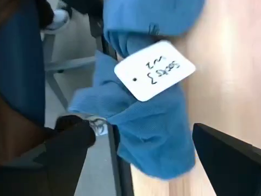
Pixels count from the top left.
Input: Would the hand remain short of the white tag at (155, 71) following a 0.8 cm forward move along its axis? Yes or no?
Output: yes
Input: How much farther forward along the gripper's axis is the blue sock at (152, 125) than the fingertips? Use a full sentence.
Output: The remaining forward travel before the fingers are even with the blue sock at (152, 125) is 0.8 cm.
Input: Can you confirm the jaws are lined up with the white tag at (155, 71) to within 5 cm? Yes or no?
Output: yes
